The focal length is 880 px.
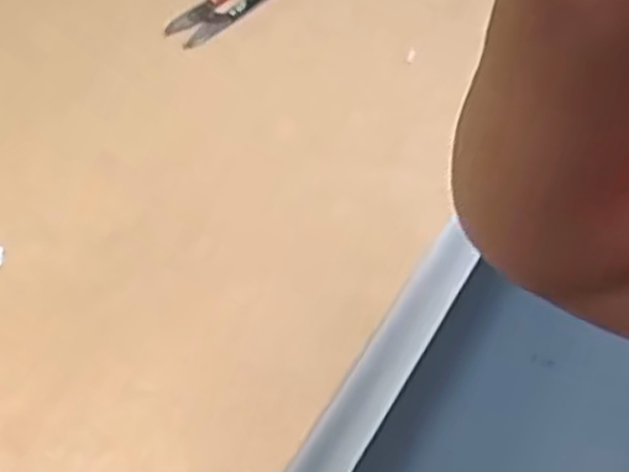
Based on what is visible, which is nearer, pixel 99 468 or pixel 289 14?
pixel 99 468

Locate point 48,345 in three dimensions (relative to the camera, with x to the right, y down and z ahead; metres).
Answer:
(-0.127, 0.052, 0.406)

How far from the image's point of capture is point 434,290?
0.41m

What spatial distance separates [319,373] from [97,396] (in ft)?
0.35

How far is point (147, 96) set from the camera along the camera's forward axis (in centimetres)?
48.8

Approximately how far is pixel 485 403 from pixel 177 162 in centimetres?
30.8

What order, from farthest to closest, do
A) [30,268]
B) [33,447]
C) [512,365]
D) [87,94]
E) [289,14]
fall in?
1. [512,365]
2. [289,14]
3. [87,94]
4. [30,268]
5. [33,447]

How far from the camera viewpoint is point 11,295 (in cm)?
41.5

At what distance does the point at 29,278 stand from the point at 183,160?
10.7 centimetres

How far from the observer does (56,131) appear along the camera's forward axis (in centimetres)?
47.0

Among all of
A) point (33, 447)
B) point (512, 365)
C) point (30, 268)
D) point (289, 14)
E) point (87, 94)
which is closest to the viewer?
point (33, 447)

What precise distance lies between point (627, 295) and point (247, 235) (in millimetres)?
192

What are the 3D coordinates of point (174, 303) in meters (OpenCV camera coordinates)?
(-0.069, 0.033, 0.430)

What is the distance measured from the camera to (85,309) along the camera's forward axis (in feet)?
1.37

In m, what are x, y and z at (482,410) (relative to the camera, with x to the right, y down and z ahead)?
(0.118, 0.125, 0.652)

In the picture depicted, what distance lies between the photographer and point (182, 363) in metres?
0.41

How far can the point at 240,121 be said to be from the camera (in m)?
0.49

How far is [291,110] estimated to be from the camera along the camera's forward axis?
50.9 centimetres

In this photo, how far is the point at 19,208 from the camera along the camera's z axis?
43.7 centimetres

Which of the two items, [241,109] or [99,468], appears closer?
[99,468]

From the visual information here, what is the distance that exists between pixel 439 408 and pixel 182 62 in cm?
31.6

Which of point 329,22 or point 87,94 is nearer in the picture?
point 87,94

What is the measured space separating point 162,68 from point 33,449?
233 mm
